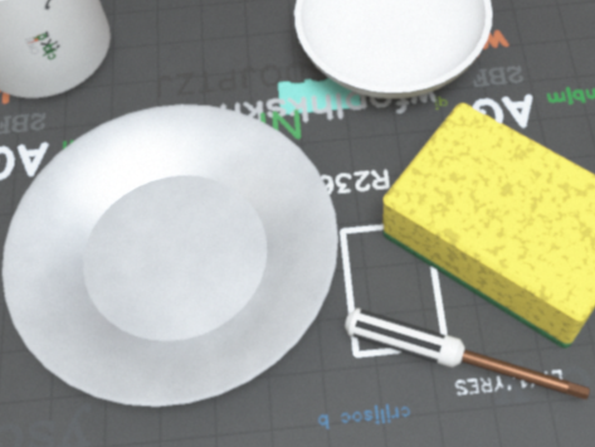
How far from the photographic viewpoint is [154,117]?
1.612 feet

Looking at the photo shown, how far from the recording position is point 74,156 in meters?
0.483

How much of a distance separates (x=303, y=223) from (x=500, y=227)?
0.099 metres

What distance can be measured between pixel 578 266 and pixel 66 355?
0.242m

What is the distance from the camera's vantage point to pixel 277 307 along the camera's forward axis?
438 millimetres

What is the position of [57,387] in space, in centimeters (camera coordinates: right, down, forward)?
(-11.6, 7.9, 44.0)

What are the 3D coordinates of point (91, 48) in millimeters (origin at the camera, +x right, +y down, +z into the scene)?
(-114, -97, 509)

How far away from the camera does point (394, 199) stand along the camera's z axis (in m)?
0.431

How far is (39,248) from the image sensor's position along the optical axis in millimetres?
462

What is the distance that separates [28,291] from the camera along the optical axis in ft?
1.474

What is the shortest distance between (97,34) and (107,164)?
7.9 centimetres

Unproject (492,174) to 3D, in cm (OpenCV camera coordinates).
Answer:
(9.4, -2.4, 43.3)

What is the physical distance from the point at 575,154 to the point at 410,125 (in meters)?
0.090

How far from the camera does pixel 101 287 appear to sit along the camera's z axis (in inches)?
18.06

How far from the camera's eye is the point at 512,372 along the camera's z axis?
1.364ft

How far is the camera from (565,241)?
0.414 m
